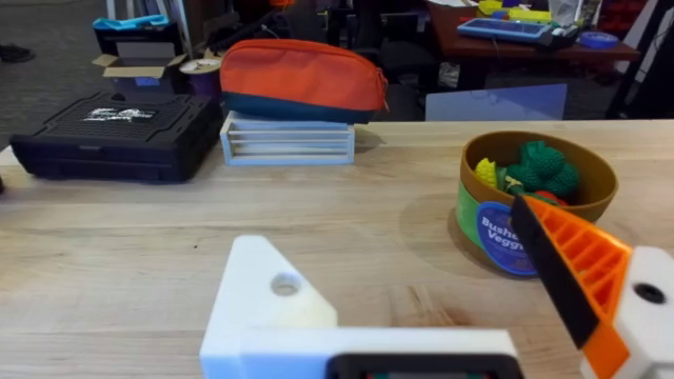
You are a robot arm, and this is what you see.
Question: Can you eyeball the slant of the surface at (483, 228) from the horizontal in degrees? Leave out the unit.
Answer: 83

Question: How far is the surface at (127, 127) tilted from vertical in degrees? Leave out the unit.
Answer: 89

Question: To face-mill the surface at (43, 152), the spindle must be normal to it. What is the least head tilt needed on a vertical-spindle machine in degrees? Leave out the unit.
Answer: 89

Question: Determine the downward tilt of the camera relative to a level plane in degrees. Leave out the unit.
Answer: 35

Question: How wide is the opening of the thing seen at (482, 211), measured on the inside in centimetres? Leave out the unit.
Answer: 13.0

